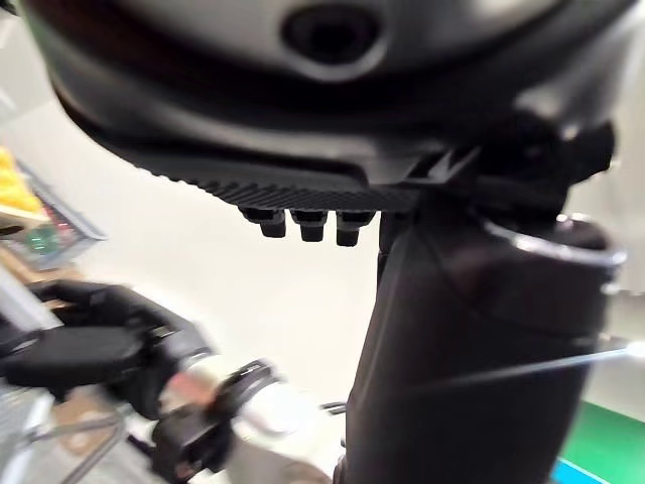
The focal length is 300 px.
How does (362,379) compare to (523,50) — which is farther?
(362,379)

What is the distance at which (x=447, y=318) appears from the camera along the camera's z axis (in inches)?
2.39

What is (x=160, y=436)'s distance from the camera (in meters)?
0.210

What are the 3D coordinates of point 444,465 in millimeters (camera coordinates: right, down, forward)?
(25, 46, 67)

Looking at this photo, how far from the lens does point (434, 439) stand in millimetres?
66

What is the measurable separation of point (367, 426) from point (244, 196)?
65 millimetres

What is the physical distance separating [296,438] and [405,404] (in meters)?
0.168

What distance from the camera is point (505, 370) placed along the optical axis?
57mm

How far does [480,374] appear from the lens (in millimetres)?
59

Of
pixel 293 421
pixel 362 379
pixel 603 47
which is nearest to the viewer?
pixel 603 47

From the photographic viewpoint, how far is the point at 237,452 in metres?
0.212

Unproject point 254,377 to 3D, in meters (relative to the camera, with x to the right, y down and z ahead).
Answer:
(-0.062, 0.093, 0.233)

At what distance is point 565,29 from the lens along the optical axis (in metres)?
0.034

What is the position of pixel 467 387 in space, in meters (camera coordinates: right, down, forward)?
(0.026, 0.026, 0.061)

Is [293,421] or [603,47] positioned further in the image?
[293,421]

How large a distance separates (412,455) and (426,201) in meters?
0.062

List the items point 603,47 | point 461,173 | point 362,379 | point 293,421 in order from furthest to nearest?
point 293,421 → point 362,379 → point 461,173 → point 603,47

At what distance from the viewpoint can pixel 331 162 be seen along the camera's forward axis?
52mm

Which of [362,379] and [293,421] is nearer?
[362,379]

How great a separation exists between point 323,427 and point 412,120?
0.222 m

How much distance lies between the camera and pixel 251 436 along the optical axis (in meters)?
0.209

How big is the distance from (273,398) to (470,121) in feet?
0.746
